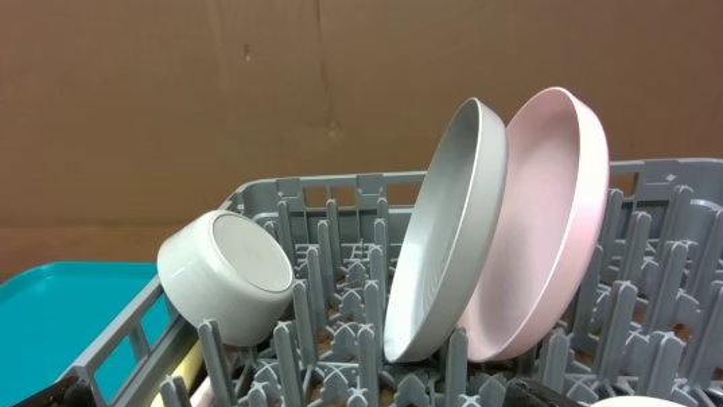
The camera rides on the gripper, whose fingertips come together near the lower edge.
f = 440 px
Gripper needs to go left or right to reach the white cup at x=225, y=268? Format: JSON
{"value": "left"}
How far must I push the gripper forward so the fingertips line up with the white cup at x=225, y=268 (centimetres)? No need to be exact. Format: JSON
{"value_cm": 21}
